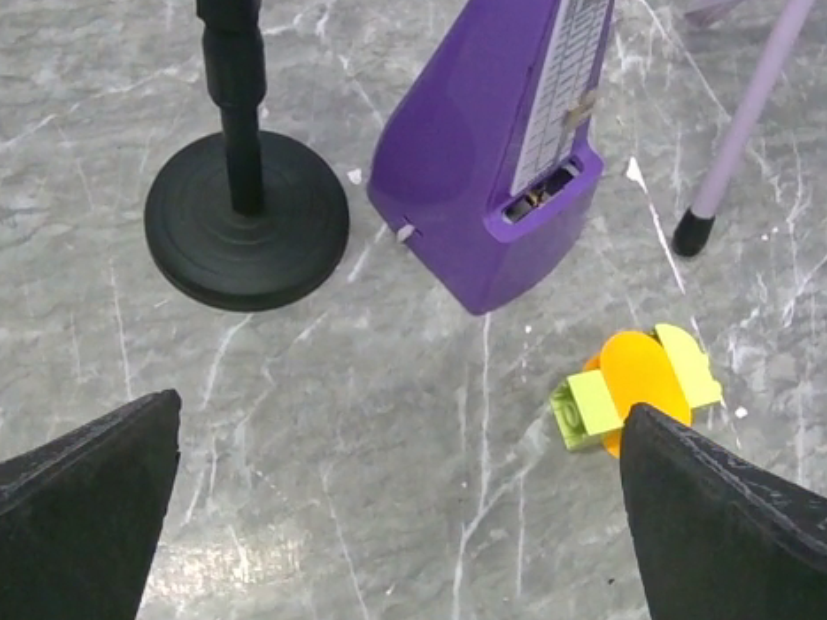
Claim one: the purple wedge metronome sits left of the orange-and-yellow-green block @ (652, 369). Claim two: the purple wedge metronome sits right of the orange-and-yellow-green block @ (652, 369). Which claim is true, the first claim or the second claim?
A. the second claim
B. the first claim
B.
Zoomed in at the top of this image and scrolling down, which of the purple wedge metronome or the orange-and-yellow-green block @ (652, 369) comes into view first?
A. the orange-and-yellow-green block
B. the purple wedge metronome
B.
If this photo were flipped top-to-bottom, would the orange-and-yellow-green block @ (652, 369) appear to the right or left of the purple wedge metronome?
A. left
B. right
B.
